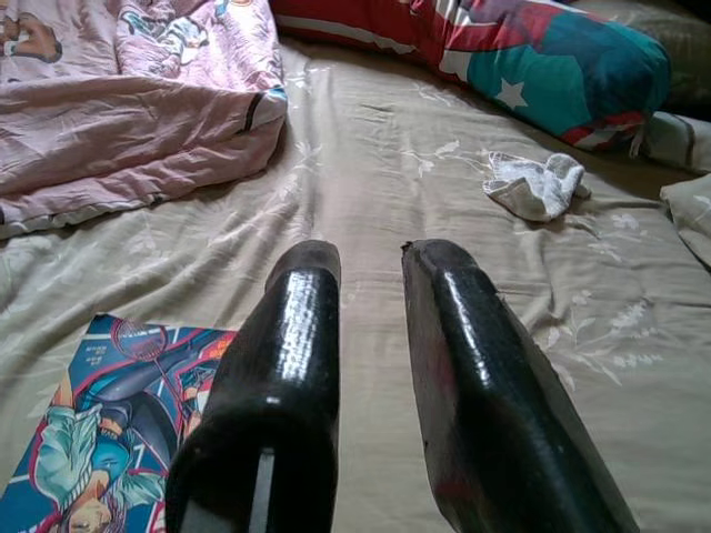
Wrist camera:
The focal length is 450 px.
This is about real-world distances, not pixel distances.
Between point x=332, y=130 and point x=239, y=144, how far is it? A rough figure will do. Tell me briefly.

Around 19 centimetres.

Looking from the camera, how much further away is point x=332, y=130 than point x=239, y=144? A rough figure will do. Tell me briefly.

My estimate is 14 centimetres.

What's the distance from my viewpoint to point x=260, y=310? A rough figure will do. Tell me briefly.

Looks like 7 centimetres.

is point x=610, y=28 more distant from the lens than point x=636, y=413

yes

